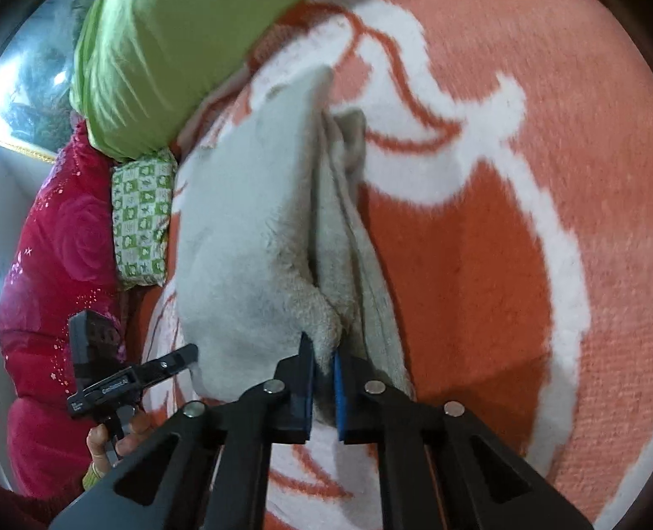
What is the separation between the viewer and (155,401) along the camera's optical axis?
1.177 feet

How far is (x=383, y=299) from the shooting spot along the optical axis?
0.435 ft

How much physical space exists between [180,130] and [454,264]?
1.953ft

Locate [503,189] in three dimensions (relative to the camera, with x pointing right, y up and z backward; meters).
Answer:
(0.100, 0.043, -0.116)

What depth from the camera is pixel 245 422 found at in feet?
0.205

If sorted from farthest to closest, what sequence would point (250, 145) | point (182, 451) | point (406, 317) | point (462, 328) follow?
1. point (250, 145)
2. point (406, 317)
3. point (462, 328)
4. point (182, 451)

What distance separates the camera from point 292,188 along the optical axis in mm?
138

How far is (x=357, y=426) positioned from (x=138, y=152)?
73.0cm

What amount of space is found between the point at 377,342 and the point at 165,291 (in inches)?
19.34

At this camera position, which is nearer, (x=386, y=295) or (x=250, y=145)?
(x=386, y=295)

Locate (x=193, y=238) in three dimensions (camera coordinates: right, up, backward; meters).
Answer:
(-0.127, 0.026, -0.222)

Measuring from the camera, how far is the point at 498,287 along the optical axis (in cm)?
10.9

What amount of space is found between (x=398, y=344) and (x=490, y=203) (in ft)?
0.310

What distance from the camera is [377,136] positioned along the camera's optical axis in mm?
189

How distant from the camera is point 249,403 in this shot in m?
0.071

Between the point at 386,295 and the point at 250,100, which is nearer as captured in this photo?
the point at 386,295

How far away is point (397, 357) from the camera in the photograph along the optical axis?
125 millimetres

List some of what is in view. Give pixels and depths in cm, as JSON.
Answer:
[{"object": "small green-and-white checked cushion", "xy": [141, 221], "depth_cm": 49.4}]
